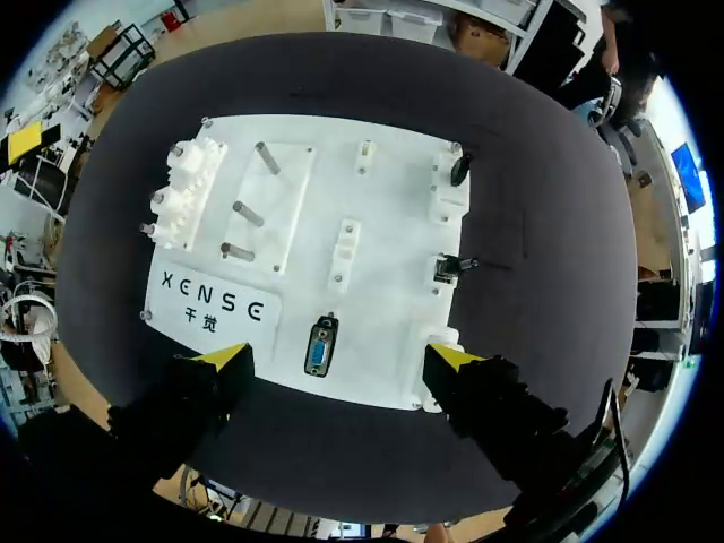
Query: Taking the blue multi-pin connector located at (321, 344) as the closer one, how much farther is the white gear block located at (181, 192)? Answer in a sentence.
Result: The offset in depth of the white gear block located at (181, 192) relative to the blue multi-pin connector located at (321, 344) is 41 mm.
Query: Given the board located at (385, 214) and the spot at pixel (369, 71), return the one closer to the camera. Answer in a sentence.
Result: Looking at the board located at (385, 214) and the spot at pixel (369, 71), what sits nearer the lens is the board located at (385, 214).
Query: For this photo, is the printed label located at (214, 307) or the spot at pixel (444, 71) closer to the camera? Answer in a sentence.
Result: Of the printed label located at (214, 307) and the spot at pixel (444, 71), the one in front from the camera's view is the printed label located at (214, 307).
Query: Taking 500 mm as the threshold, is the spot at pixel (496, 154) beyond it from the camera? Yes or no?
Result: No
